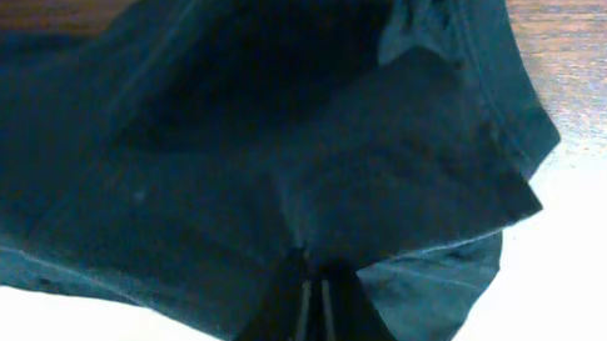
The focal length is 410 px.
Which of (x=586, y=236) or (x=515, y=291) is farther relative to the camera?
(x=515, y=291)

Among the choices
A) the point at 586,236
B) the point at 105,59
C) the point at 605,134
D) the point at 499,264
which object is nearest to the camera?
the point at 605,134

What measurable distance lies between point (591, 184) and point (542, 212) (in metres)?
0.03

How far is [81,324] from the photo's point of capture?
1.283 feet

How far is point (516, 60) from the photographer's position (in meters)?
0.20

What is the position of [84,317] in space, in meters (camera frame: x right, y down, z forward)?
(-0.206, 0.139, 0.385)

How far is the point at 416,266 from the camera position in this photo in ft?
0.79

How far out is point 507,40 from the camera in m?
0.20

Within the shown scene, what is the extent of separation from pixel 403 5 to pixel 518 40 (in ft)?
0.19

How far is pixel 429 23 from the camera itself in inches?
8.06

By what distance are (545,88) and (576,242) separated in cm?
9.2

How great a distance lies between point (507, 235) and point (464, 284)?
3.9 cm

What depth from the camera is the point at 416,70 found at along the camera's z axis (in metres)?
0.22

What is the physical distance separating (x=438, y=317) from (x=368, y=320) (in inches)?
8.52

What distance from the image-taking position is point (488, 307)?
256 mm

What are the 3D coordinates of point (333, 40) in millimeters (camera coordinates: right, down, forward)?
(17, -72, 224)

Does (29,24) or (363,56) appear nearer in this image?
(363,56)

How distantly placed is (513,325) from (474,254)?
0.06 m

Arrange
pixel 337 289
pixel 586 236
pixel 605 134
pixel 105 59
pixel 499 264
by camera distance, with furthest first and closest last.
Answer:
pixel 105 59 → pixel 499 264 → pixel 586 236 → pixel 605 134 → pixel 337 289

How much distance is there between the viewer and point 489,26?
19.6 centimetres

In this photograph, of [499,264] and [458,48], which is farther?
[499,264]

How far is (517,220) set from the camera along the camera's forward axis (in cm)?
22.4

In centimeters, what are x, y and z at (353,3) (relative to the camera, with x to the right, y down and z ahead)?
(2.6, -8.7, 21.1)
